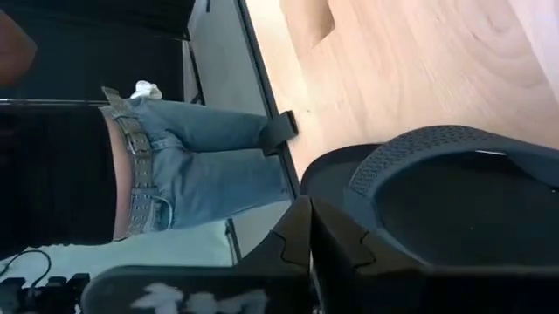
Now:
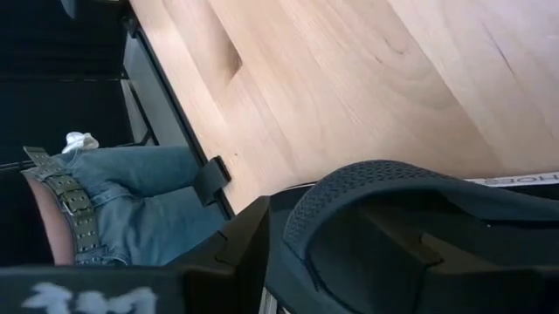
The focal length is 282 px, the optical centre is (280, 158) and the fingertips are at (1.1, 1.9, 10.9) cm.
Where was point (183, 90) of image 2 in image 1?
[269, 46]
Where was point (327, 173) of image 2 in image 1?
[398, 134]
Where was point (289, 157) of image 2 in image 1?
[361, 118]
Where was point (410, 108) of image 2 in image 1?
[496, 84]
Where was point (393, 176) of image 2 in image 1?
[467, 139]
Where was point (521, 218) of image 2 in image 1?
out of view
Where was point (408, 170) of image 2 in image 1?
[482, 134]
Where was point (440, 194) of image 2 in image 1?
[507, 159]
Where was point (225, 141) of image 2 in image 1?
[300, 98]
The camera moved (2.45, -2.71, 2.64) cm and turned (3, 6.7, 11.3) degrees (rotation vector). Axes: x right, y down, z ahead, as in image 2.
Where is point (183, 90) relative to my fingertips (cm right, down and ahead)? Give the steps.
In image 1: (269, 46)
Lens distortion: small
Corrected for the turn = (269, 46) rotated by (-3, -6.7, -11.3) degrees = (216, 69)
Disparity in x = 216 - 183 = 33 px
Pixels from centre = 216 - 280 = -64 px
Depth = (focal length * move right - pixels from centre * move ahead) / disparity = (282 * 2.45 - (-64) * 2.64) / 33 = (690.9 - (-168.96)) / 33 = 859.86 / 33 = 26.1 cm
Right of the camera = (x - centre x) * depth / focal length = (183 - 280) * 26.1 / 282 = -9.0 cm
Down from the camera = (y - centre y) * depth / focal length = (90 - 158) * 26.1 / 282 = -6.3 cm
From the fingertips = (right, down, depth) - fingertips = (-9.0, -6.3, 26.1) - (1.1, 1.9, 10.9) = (-10.1, -8.2, 15.2) cm
Between the fingers? no
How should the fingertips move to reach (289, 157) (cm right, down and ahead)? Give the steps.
In image 1: (361, 118)
Lens distortion: small
Corrected for the turn = (361, 118) rotated by (-3, -6.7, -11.3) degrees = (318, 122)
Disparity in y = 122 - 157 = -35 px
Pixels from centre = 122 - 158 = -36 px
Depth = (focal length * move down - pixels from centre * move ahead) / disparity = (282 * (-2.71) - (-36) * 2.64) / (-35) = (-764.22 - (-95.04)) / (-35) = -669.18 / (-35) = 19.1 cm
Right of the camera = (x - centre x) * depth / focal length = (289 - 280) * 19.1 / 282 = 0.6 cm
Down from the camera = (y - centre y) * depth / focal length = (157 - 158) * 19.1 / 282 = -0.1 cm
From the fingertips = (right, down, depth) - fingertips = (0.6, -0.1, 19.1) - (1.1, 1.9, 10.9) = (-0.5, -2.0, 8.2) cm
Between the fingers? no
